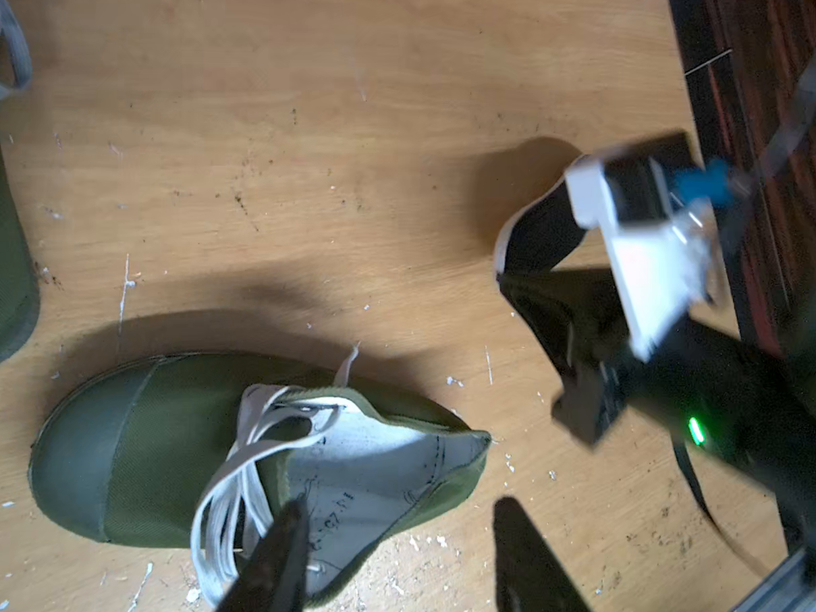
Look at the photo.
- Is the gripper currently to the right of the shoe at (140,478), so that it must move left?
Options: No | Yes
- Yes
- Does the TCP fall short of the shoe at (140,478) after 60 mm along its heading?
Options: No | Yes
- Yes
